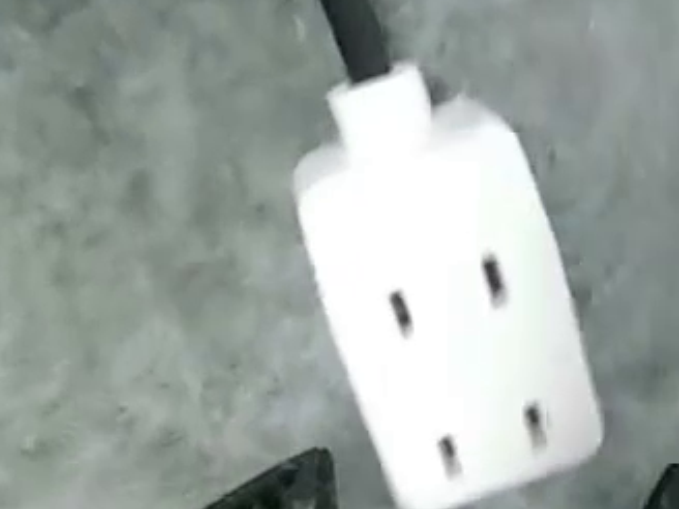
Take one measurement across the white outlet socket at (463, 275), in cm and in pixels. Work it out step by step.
Physical span: about 3.0 cm
Edge pixels: (329, 324), (555, 242)
Apparent span = sqrt((555 - 329)^2 + (324 - 242)^2) = 240 px
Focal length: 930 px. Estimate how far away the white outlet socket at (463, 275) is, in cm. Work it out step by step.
Depth = focal length * physical span / apparent span = 930 * 3.0 / 240 = 11.6 cm
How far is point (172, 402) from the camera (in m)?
0.139
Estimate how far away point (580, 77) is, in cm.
12.8
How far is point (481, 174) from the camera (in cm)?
11.2
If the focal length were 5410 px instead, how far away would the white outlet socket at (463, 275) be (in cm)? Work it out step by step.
Depth = focal length * physical span / apparent span = 5410 * 3.0 / 240 = 67.6 cm
